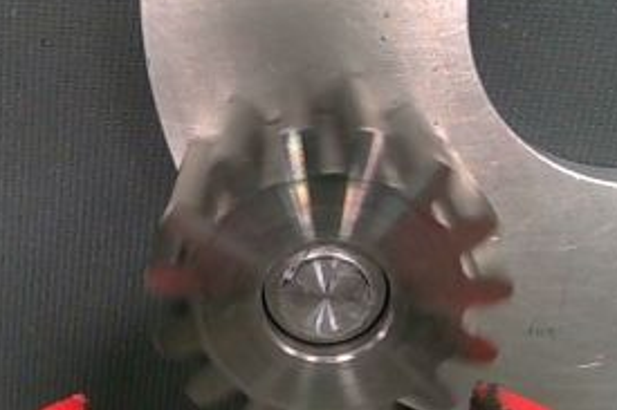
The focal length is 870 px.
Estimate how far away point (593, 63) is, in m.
0.121
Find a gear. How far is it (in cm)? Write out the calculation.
Pixel: (312, 269)
Edge pixels: (213, 139), (415, 397)
Apparent size = sqrt((415 - 213)^2 + (397 - 139)^2) = 328 px
Physical size: about 3.9 cm
Depth = focal length * physical size / apparent size = 870 * 3.9 / 328 = 10.3 cm
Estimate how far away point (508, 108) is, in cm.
12.4
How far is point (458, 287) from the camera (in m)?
0.098
